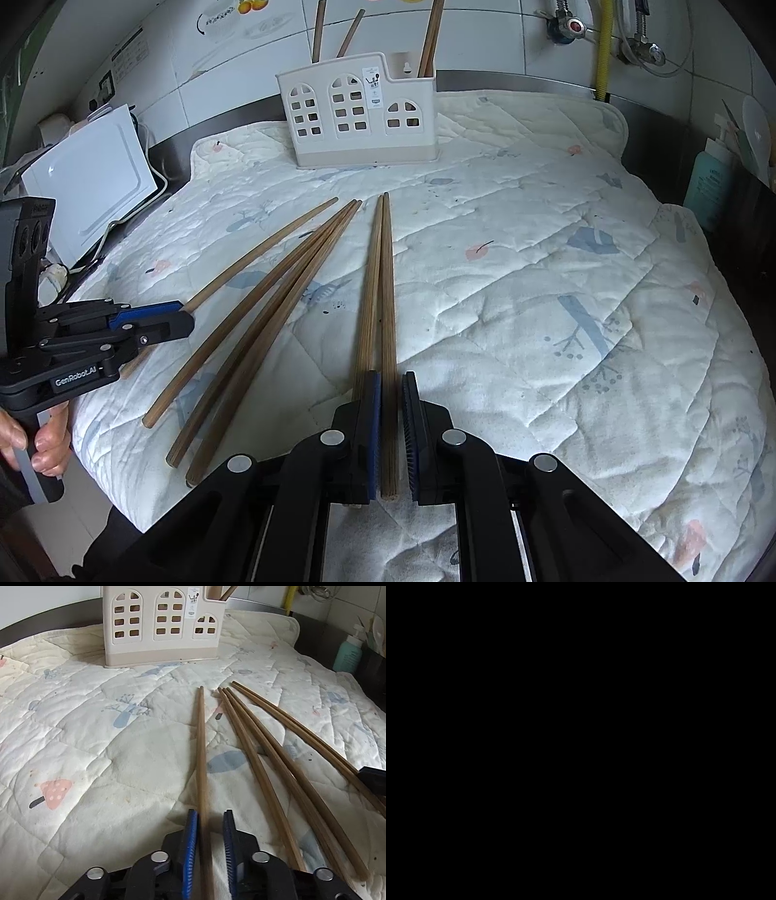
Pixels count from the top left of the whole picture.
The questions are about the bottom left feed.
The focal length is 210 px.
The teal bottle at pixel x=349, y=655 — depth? About 40.4 cm
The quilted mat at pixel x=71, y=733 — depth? About 17.5 cm
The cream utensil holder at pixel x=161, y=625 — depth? About 27.6 cm
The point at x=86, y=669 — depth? About 29.0 cm
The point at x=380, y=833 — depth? About 11.0 cm
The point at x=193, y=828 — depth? About 10.0 cm
